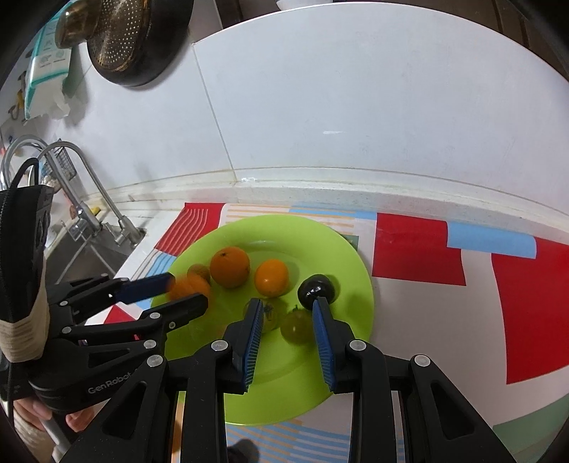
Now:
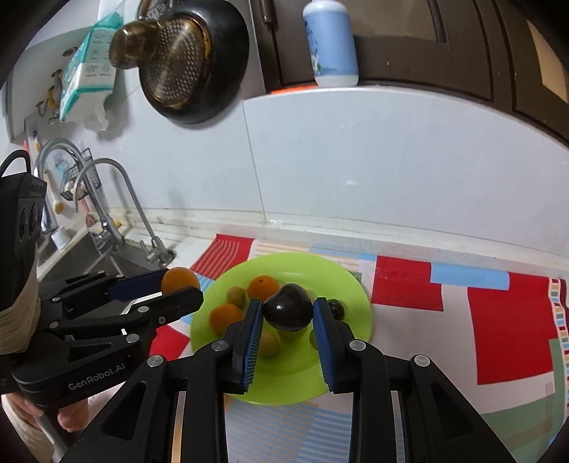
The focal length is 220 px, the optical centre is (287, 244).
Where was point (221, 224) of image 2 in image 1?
[190, 191]
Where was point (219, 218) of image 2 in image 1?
[187, 185]
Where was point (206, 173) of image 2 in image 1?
[165, 136]
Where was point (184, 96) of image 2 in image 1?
[128, 54]
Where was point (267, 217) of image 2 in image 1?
[237, 175]
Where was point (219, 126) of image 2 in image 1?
[171, 79]
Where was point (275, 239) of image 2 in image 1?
[249, 201]
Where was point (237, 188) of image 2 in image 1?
[200, 146]
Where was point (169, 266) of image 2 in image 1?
[139, 247]
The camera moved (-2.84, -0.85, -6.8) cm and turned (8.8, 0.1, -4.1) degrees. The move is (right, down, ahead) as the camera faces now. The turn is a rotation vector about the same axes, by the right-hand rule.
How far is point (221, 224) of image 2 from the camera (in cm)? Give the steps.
Match in image 1: (190, 191)
Lens distortion: too large to triangulate
Depth ≈ 39.5 cm
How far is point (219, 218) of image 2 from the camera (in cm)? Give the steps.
Match in image 1: (187, 185)
Lens distortion: too large to triangulate
Depth ≈ 39.8 cm
